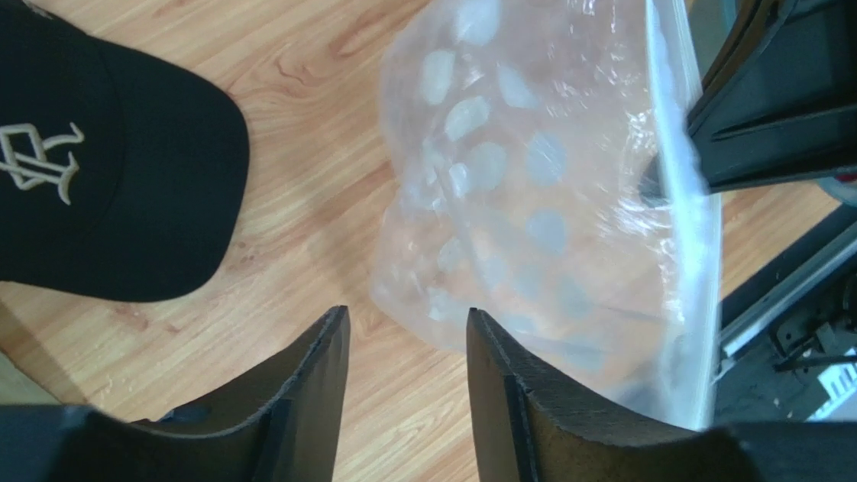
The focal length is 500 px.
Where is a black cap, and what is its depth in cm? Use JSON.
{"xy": [82, 148], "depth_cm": 28.4}
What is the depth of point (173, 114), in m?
0.33
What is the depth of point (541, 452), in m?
0.07
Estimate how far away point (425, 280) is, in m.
0.39
